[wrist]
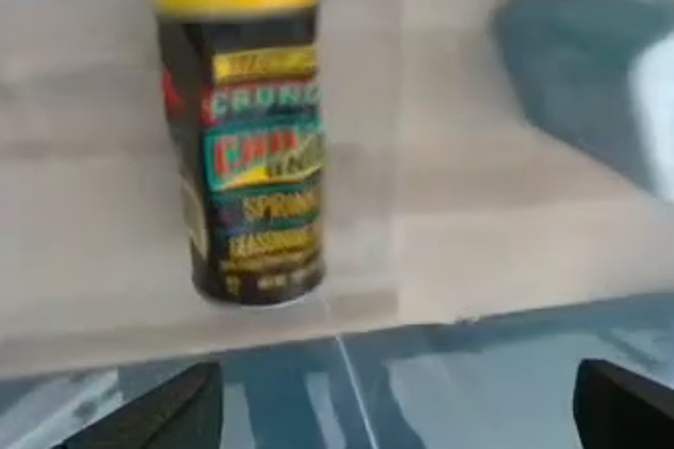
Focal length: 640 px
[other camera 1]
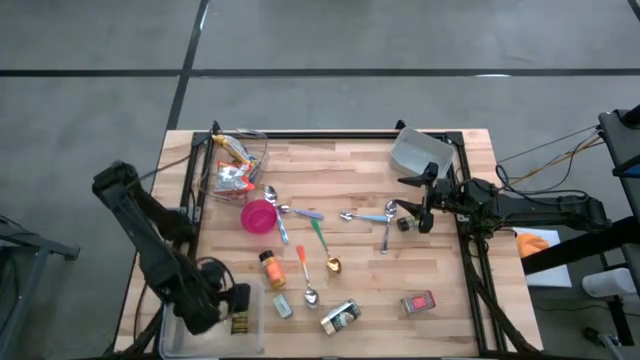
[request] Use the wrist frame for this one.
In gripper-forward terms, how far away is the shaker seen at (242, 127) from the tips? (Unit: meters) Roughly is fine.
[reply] 0.10
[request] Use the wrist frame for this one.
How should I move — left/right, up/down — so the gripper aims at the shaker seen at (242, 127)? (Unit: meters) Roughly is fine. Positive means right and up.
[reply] -0.04, 0.03
